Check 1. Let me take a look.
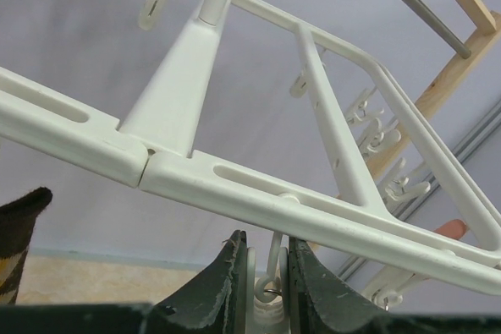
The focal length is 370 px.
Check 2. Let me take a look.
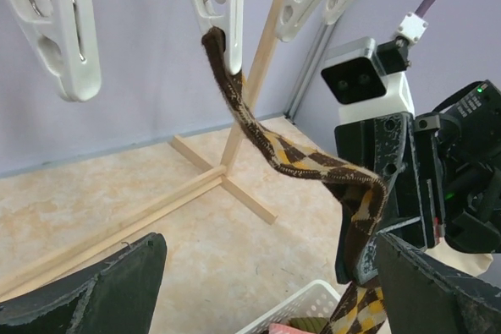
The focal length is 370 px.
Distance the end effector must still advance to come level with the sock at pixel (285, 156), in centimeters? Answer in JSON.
{"result_cm": 6.0}
